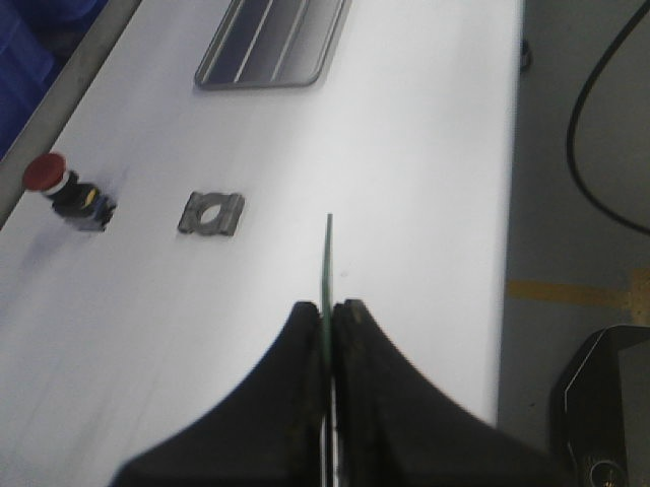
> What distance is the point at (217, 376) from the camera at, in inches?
14.3 in
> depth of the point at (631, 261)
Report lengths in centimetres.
104.8 cm
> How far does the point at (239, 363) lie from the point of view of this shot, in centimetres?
36.4 cm
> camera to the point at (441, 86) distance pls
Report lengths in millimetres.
453 mm
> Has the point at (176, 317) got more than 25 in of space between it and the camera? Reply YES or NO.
NO
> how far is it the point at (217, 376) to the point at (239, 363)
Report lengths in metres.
0.018 m
